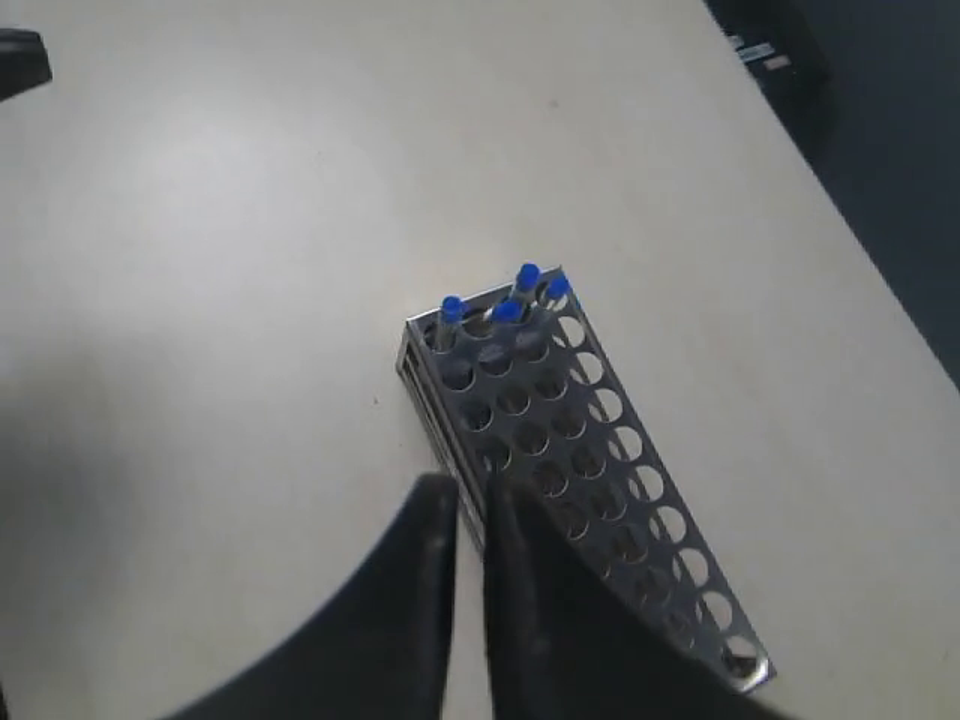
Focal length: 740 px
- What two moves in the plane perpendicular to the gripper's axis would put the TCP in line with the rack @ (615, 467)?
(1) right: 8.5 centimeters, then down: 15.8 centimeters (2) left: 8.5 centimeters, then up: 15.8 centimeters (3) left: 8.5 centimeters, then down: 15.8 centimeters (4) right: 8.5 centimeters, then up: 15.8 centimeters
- (1) right: 8.5 centimeters, then down: 15.8 centimeters
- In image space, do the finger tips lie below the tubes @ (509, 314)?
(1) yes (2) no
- (1) yes
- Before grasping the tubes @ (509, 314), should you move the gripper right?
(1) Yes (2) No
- (1) Yes
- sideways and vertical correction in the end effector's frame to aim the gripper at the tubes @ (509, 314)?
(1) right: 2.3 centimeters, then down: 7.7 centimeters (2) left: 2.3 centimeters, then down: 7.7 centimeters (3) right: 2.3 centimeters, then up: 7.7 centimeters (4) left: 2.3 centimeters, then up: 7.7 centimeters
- (1) right: 2.3 centimeters, then down: 7.7 centimeters
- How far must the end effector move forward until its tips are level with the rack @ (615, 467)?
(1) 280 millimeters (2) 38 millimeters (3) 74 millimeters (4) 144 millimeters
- (1) 280 millimeters
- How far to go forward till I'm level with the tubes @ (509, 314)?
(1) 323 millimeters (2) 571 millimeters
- (1) 323 millimeters
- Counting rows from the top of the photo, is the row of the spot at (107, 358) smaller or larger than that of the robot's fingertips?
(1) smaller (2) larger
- (1) smaller
